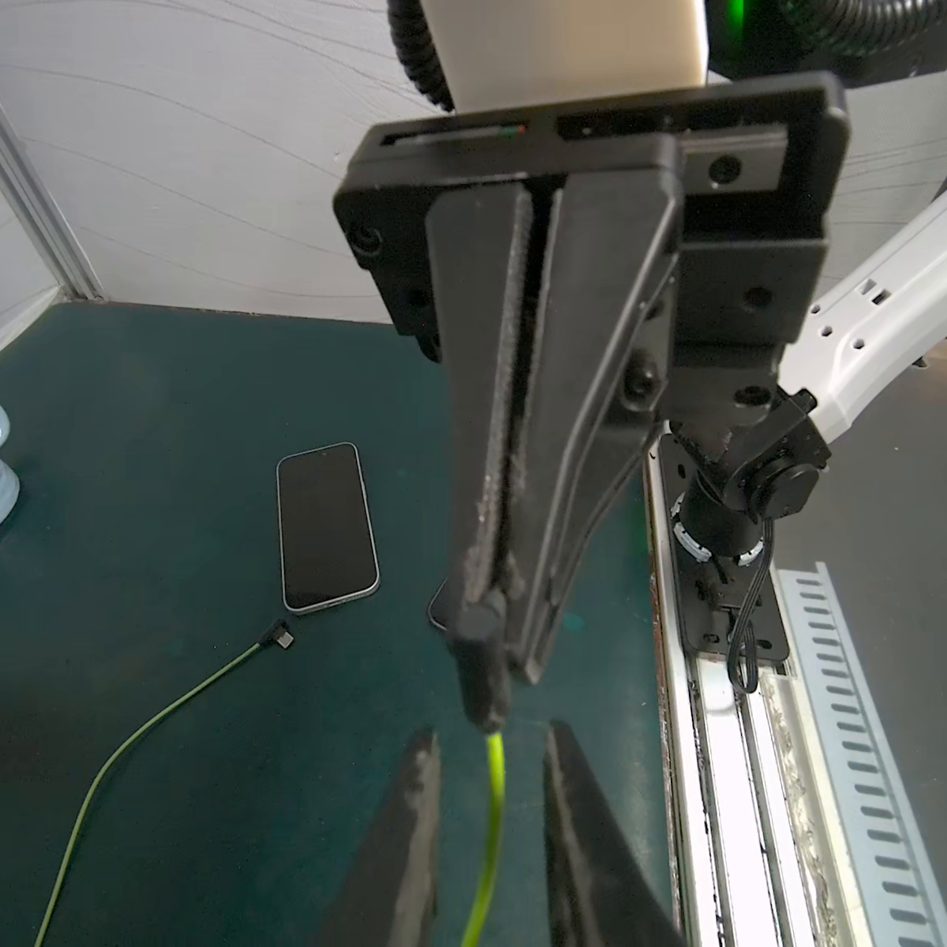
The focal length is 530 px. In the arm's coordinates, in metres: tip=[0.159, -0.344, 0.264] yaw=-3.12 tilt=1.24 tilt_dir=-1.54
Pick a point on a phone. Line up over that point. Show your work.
Phone: at (327, 529)
Spot straight below the gripper: (491, 758)
Offset right in the picture ≈ -0.138 m
Offset up in the picture ≈ 0.235 m
Picture right, in the arm's axes = (cos(yaw), sin(yaw)) = (cos(-3.12), sin(-3.12)) = (-1.000, -0.022)
Picture up, in the arm's axes = (-sin(yaw), cos(yaw)) = (0.022, -1.000)
Move = offset right × picture right + offset up × picture up = -0.138 × (-1.000, -0.022) + 0.235 × (0.022, -1.000) = (0.143, -0.232) m
New position = tip + move = (0.159, -0.344) + (0.143, -0.232) = (0.302, -0.576) m
Length of the move = √(0.143² + (-0.232)²) = 0.273 m
Lined up already (within 0.02 m)? 0.273 ≥ 0.02, so no
